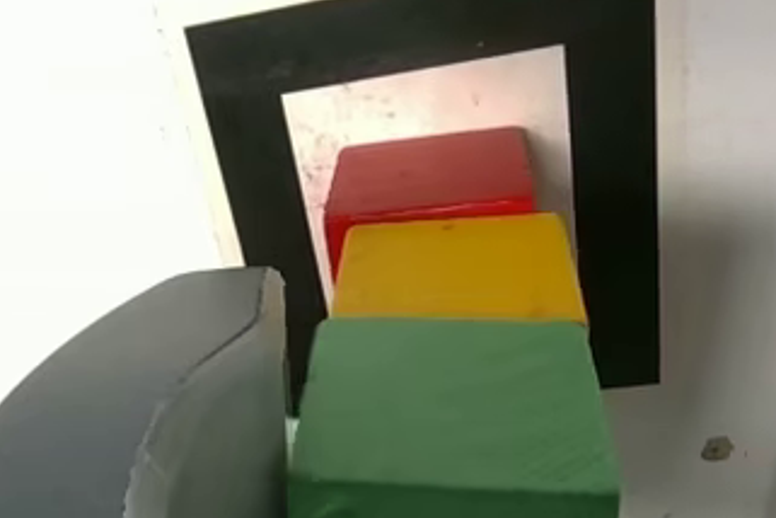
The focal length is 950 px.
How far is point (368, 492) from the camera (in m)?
0.114
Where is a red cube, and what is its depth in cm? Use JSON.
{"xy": [465, 173], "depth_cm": 18.9}
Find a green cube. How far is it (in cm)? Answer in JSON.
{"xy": [455, 475], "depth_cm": 11.3}
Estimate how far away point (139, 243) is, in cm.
23.7
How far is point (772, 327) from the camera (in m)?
0.225
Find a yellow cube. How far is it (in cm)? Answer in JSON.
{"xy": [482, 267], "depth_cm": 15.9}
